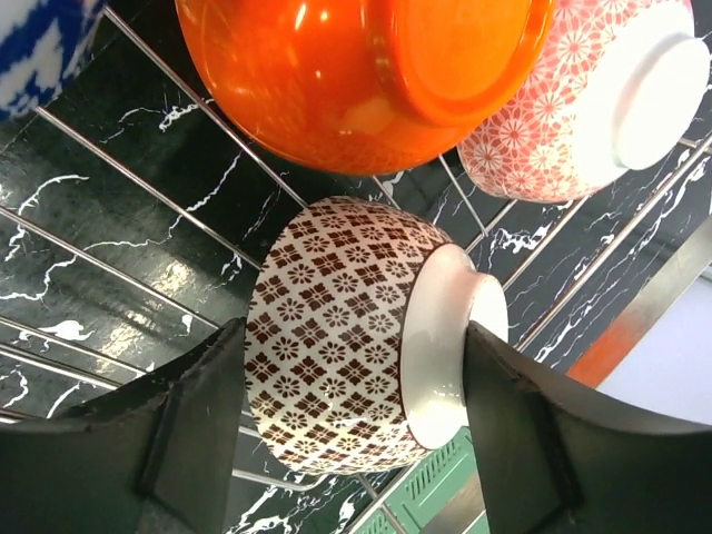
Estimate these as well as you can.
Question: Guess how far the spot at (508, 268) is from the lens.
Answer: About 31.9 centimetres.

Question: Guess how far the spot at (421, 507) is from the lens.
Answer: About 36.4 centimetres.

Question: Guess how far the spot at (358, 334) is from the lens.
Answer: About 12.8 centimetres.

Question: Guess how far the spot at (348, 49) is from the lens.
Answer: About 9.3 centimetres.

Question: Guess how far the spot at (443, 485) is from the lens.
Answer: About 36.3 centimetres.

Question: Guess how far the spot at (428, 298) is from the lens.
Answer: About 13.3 centimetres.

